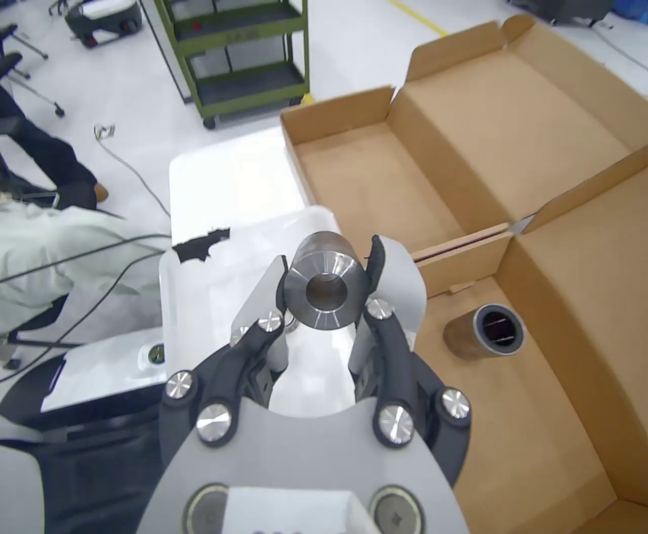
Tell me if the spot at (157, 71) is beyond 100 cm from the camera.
Yep
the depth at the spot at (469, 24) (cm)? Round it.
180 cm
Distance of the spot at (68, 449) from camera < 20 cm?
Nope
